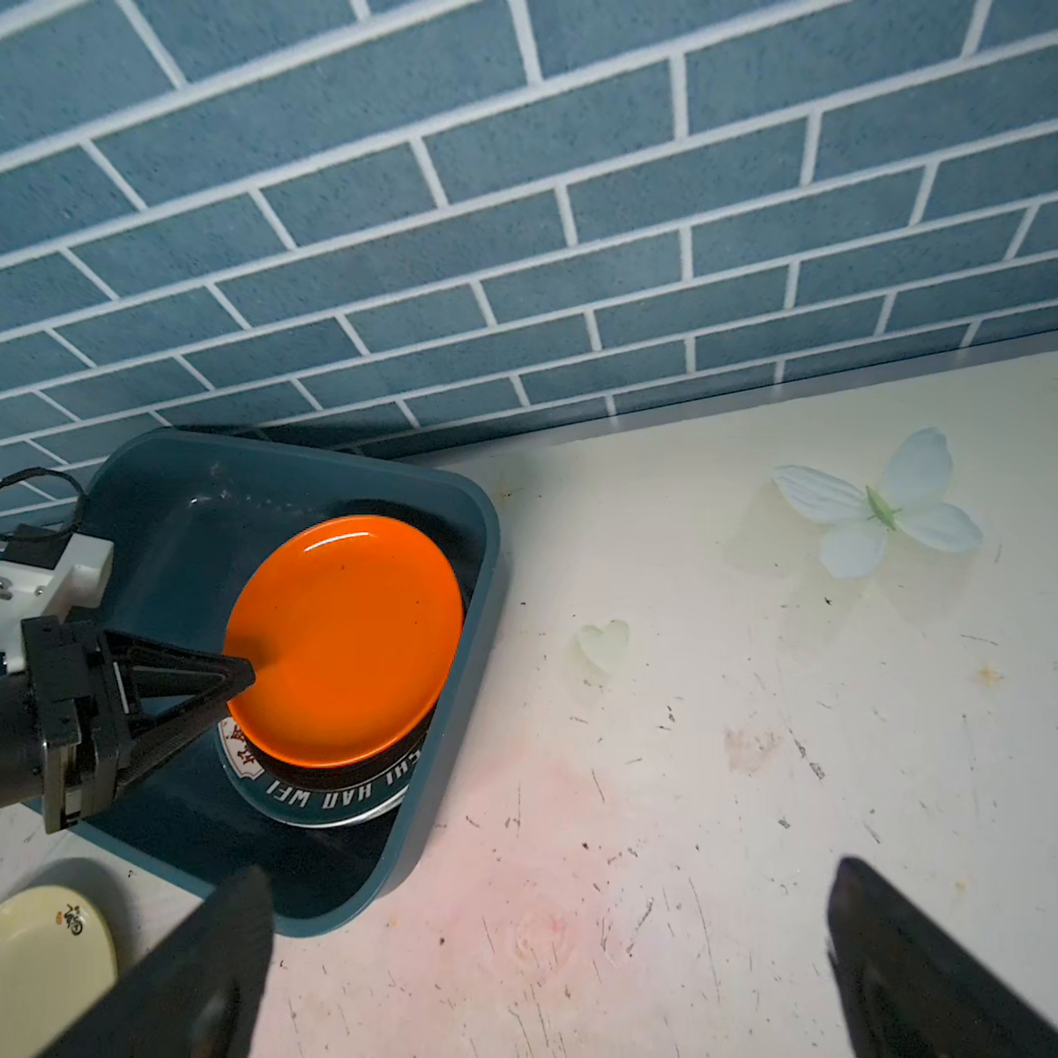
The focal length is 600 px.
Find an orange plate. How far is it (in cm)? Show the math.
Position in the image: (345, 614)
Edge pixels: (343, 517), (343, 764)
Apparent size = 764 − 517 = 247 px
Actual size ≈ 14.7 cm
Depth = focal length × actual size ÷ apparent size = 600 × 14.7 ÷ 247 = 35.7 cm
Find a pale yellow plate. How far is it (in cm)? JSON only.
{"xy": [10, 997], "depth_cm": 38.5}
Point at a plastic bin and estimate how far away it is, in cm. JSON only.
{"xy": [198, 501], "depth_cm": 50.1}
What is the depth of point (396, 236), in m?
0.334
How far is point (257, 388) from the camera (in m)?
0.435
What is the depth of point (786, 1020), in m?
0.285
